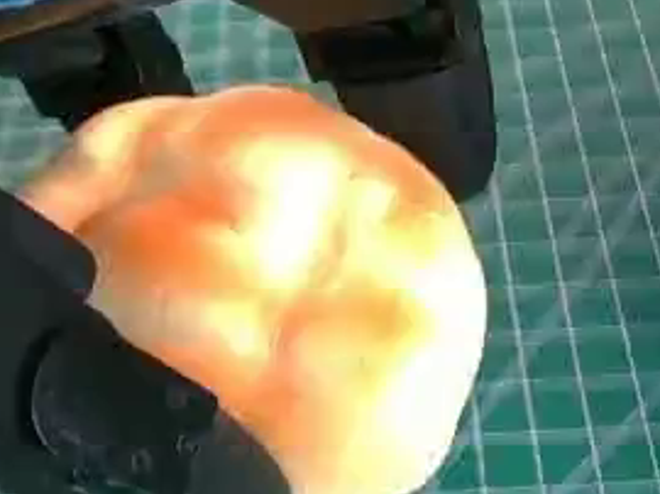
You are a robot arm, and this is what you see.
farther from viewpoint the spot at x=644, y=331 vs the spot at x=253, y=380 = The spot at x=644, y=331
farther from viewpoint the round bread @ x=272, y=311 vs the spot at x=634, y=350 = The spot at x=634, y=350
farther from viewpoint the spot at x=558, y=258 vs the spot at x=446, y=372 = The spot at x=558, y=258
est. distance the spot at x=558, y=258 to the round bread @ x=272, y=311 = 3 in
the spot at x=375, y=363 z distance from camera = 5 in
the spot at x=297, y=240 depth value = 5 in
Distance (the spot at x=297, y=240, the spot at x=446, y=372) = 1 in
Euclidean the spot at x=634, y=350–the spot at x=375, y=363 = 3 in
